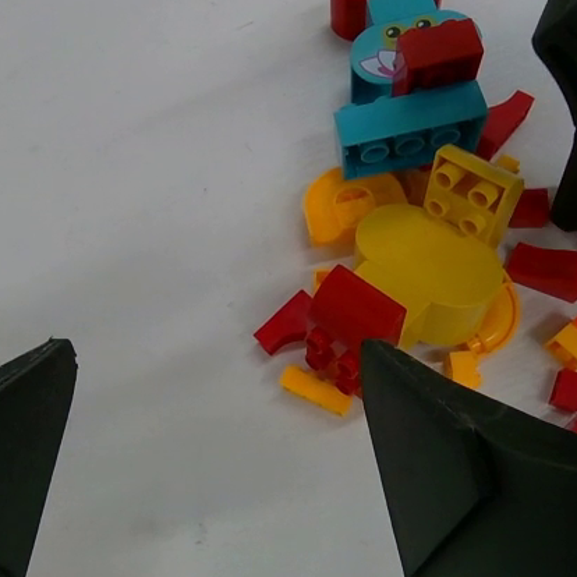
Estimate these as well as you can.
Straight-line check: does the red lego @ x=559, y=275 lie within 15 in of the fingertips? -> yes
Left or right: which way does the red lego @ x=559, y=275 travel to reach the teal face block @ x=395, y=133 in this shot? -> left
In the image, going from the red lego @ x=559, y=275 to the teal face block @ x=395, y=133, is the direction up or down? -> up
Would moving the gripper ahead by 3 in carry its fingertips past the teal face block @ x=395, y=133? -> no
